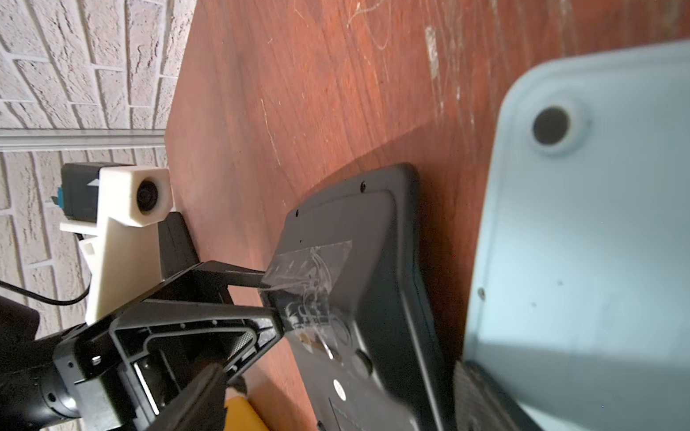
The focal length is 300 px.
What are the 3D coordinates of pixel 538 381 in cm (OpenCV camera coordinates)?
(5.1, 4.1, 8.0)

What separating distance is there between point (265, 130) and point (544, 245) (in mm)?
200

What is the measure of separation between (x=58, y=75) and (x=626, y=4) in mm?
672

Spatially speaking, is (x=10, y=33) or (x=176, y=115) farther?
(x=176, y=115)

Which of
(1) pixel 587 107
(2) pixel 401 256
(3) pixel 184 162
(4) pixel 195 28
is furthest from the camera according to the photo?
(3) pixel 184 162

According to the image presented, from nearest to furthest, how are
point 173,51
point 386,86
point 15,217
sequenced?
point 386,86, point 173,51, point 15,217

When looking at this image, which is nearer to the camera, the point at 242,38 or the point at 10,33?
the point at 242,38

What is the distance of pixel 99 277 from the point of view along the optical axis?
0.197m

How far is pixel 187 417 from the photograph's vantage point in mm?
72

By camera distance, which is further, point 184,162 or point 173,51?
point 184,162

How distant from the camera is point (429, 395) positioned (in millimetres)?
95

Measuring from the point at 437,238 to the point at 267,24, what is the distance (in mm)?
180

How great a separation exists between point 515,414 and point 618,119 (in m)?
0.067

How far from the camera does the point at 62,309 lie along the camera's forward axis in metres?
0.642

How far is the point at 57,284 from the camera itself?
2.111 feet

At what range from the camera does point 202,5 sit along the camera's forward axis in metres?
0.319

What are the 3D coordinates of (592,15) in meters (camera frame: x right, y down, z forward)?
(0.058, -0.043, 0.069)

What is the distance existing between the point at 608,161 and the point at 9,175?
0.952m

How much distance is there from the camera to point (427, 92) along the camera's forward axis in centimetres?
10.8

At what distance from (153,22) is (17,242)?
569mm

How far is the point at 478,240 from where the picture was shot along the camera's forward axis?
3.94 inches

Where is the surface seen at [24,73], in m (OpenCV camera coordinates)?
(-0.491, -0.202, 0.446)

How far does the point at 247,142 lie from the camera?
0.264m
